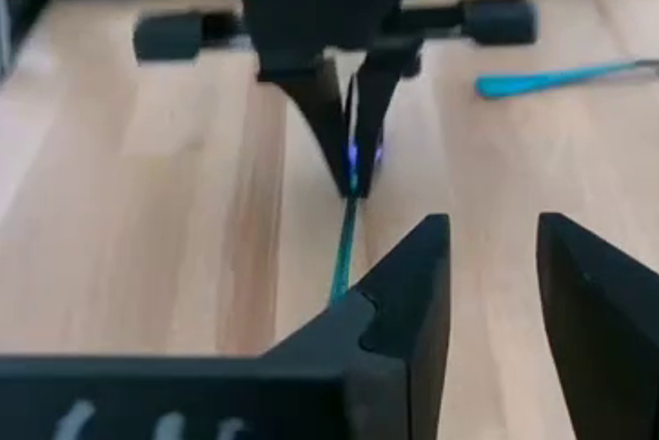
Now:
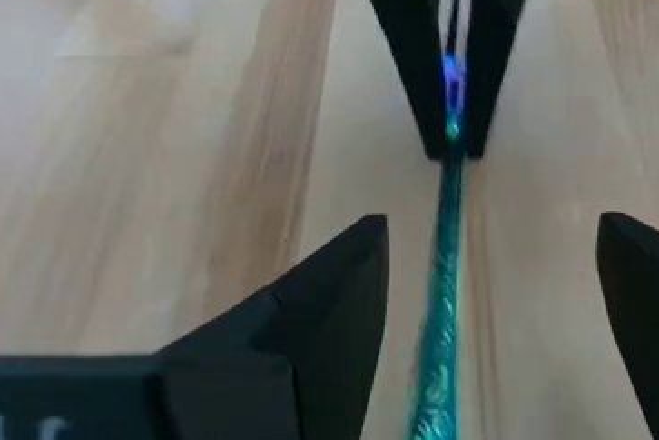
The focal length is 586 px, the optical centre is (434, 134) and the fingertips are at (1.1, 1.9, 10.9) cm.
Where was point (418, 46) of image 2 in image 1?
[333, 144]
